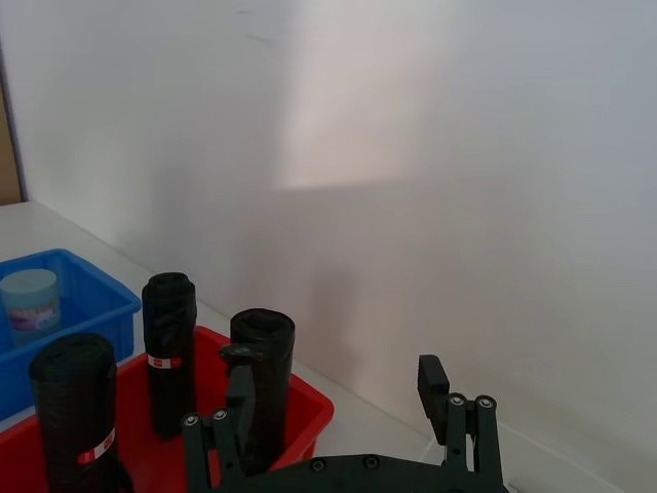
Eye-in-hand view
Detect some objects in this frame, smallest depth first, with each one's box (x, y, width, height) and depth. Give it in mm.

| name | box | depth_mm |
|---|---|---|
| black plastic bag roll | [29, 334, 103, 159] | 227 |
| black plastic bag roll | [221, 308, 74, 168] | 279 |
| black plastic bag roll | [142, 272, 55, 167] | 319 |
| red plastic bin | [0, 327, 334, 166] | 350 |
| jar with teal lid | [0, 269, 61, 77] | 405 |
| blue plastic bin | [0, 250, 141, 170] | 486 |

